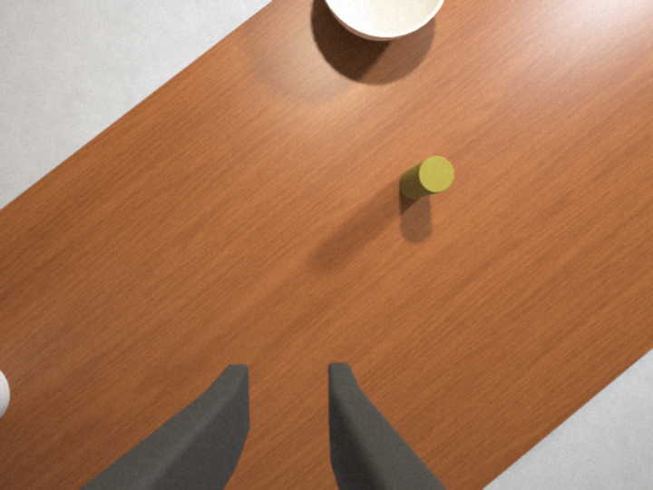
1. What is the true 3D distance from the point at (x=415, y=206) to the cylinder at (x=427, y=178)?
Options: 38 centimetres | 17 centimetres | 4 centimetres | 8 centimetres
8 centimetres
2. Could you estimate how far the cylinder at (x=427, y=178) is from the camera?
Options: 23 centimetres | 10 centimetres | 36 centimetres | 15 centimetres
36 centimetres
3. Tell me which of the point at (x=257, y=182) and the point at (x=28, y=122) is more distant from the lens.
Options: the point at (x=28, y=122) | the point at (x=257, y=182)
the point at (x=28, y=122)
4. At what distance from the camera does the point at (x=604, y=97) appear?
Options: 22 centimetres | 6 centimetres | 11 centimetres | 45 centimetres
45 centimetres
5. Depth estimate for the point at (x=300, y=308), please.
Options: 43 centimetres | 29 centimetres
43 centimetres
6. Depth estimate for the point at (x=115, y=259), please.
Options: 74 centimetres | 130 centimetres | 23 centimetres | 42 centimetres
42 centimetres
